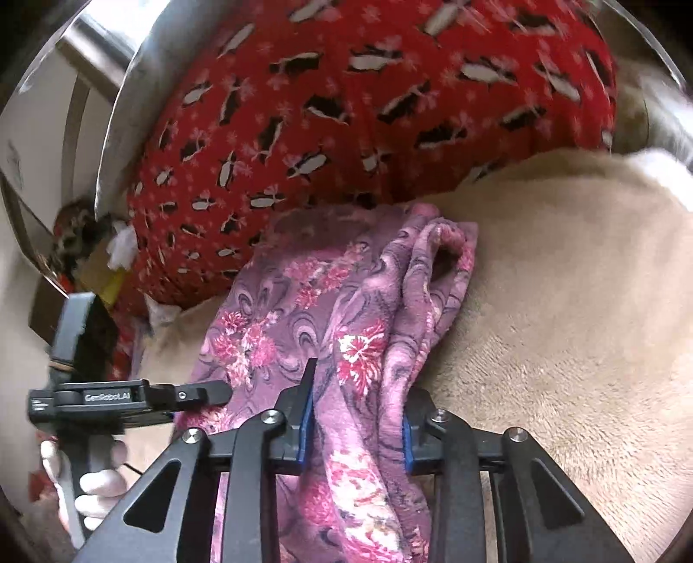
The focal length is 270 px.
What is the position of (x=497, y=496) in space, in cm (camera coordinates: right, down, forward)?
(4.2, 5.8, 5.2)

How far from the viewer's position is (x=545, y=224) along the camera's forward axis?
0.419 feet

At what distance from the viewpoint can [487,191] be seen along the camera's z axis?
17.4 cm

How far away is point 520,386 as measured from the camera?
0.311 ft

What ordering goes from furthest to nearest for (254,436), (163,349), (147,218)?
(163,349), (147,218), (254,436)

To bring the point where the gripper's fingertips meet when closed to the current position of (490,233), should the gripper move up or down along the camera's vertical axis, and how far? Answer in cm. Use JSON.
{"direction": "up", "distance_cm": 7.6}

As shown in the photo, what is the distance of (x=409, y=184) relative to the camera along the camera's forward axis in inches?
10.15

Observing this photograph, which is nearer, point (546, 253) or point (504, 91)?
point (546, 253)

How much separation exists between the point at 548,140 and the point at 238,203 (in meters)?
0.369

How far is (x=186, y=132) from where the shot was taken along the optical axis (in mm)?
231

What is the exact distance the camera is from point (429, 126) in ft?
0.659

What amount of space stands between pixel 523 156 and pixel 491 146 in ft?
0.116

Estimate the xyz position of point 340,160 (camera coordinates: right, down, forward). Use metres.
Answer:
(-0.010, -0.138, 0.249)

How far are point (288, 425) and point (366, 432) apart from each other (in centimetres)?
2.5

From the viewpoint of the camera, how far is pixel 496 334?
116 millimetres

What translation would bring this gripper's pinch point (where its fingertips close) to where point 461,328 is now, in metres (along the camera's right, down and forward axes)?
(0.057, -0.019, 0.001)

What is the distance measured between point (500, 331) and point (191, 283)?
57.5 cm

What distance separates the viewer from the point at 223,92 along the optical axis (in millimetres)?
192

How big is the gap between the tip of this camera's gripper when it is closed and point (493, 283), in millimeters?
88

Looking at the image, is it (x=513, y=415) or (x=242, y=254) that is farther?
(x=242, y=254)

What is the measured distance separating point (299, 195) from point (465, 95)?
0.212 metres

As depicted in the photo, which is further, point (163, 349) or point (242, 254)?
point (163, 349)

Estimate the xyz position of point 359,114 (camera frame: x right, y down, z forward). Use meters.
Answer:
(0.008, -0.165, 0.205)

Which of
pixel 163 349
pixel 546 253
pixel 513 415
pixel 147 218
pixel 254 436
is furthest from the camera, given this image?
pixel 163 349

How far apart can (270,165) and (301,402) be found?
26.5 cm

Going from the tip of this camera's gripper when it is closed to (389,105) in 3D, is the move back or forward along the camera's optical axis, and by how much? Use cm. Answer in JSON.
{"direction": "forward", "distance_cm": 6.3}

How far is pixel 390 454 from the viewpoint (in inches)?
3.04
